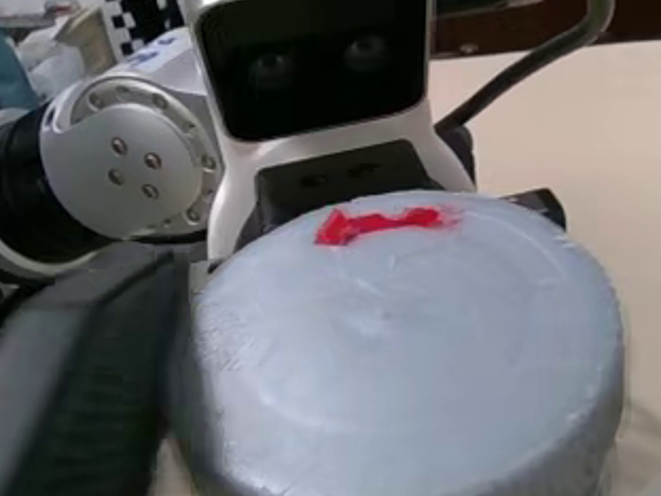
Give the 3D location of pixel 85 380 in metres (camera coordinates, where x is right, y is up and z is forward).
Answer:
(-0.020, -0.011, 0.072)

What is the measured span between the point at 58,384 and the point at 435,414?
0.111 ft

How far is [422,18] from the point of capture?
0.484ft

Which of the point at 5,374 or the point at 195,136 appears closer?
the point at 5,374

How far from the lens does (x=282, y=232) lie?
0.358 ft

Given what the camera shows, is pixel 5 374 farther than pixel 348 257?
No

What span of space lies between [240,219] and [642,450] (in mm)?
203

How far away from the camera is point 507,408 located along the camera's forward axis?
3.11 inches

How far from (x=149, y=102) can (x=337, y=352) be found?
189 mm

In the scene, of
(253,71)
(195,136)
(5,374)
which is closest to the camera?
(5,374)

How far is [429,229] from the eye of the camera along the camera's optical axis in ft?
0.340

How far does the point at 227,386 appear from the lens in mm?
88

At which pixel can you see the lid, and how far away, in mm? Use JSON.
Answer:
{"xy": [397, 382], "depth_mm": 84}

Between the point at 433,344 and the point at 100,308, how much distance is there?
0.033 meters

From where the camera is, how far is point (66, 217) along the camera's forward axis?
294 millimetres

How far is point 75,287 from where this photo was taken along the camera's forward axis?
8.3 cm

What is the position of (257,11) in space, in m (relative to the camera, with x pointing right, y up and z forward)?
(-0.012, 0.039, 0.138)

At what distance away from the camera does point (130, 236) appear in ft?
0.954
